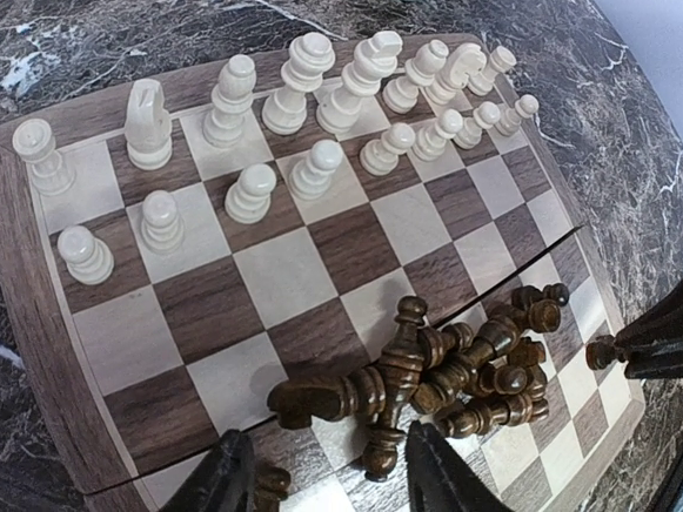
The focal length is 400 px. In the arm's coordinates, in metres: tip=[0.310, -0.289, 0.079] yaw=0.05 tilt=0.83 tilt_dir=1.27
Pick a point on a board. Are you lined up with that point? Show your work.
Board: pixel (155, 359)
Going straight down, the gripper lands at: (297, 430)
Gap right in the picture ≈ -0.046 m
Gap up in the picture ≈ 0.021 m
Picture right, in the arm's axes = (cos(yaw), sin(yaw)) = (cos(0.05), sin(0.05)) = (0.999, 0.050)
Picture up, in the arm's axes = (-sin(yaw), cos(yaw)) = (-0.050, 0.999)
Move = gap right × picture right + gap up × picture up = -0.046 × (0.999, 0.050) + 0.021 × (-0.050, 0.999) = (-0.047, 0.019) m
Target = tip + move = (0.310, -0.289) + (-0.047, 0.019) = (0.263, -0.270) m
Length of the move = √((-0.047)² + 0.019²) = 0.051 m
Lined up (within 0.02 m)? 0.051 ≥ 0.02, so no
